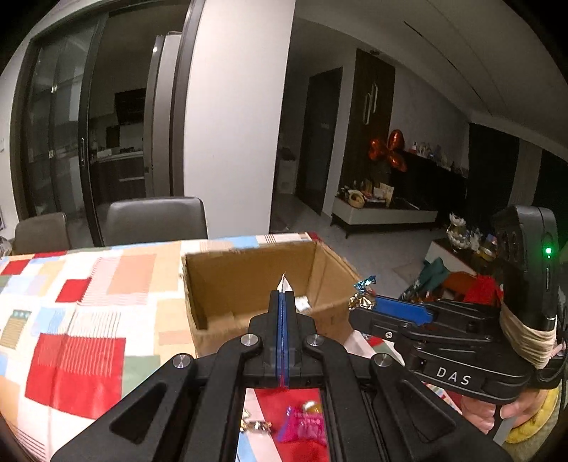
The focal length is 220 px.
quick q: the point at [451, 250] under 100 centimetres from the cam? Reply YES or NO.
NO
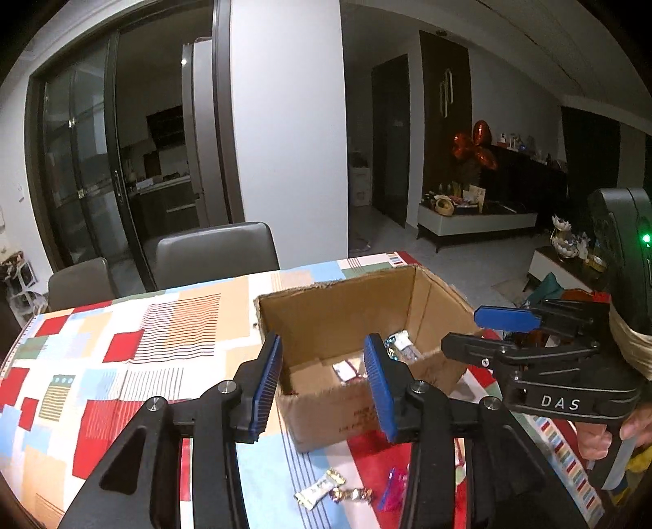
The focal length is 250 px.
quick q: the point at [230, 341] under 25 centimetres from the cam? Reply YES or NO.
NO
